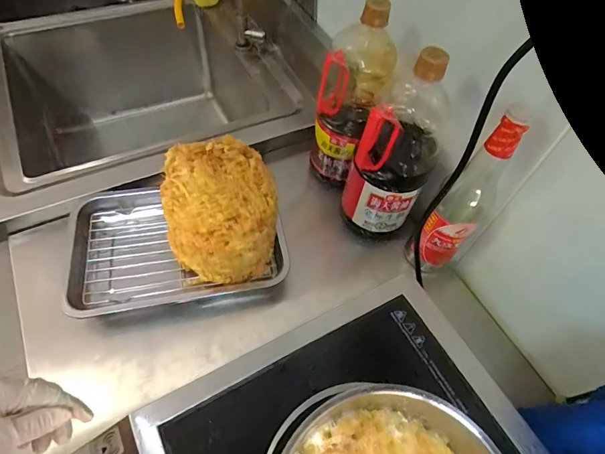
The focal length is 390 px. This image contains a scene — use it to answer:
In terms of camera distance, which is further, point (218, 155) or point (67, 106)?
point (67, 106)

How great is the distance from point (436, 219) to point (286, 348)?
0.264m

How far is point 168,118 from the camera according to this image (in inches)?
47.54

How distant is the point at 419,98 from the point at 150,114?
928mm

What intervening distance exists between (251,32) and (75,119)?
62.8 centimetres

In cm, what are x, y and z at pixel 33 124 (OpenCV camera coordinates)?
(-79.7, -30.2, 115.3)

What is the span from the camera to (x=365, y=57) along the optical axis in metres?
0.563

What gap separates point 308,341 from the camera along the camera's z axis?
431 mm

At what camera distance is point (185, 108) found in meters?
1.206

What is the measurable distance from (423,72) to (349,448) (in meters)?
0.379

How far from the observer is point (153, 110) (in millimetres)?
1177

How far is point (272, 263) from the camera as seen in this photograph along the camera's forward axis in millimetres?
589

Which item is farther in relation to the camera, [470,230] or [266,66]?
[266,66]

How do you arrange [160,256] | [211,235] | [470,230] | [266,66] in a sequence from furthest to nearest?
[266,66]
[160,256]
[470,230]
[211,235]

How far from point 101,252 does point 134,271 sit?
63mm

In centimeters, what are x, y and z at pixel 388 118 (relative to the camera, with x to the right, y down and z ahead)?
(10.5, -13.3, 47.6)

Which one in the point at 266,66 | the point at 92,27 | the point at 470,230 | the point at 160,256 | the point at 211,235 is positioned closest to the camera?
the point at 211,235

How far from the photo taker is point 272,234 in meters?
0.542

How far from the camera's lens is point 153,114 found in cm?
118.5

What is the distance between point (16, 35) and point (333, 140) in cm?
86.4

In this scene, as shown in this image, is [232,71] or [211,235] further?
[232,71]

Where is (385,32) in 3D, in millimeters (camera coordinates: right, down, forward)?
(112, -260, 521)

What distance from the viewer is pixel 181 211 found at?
1.553 feet
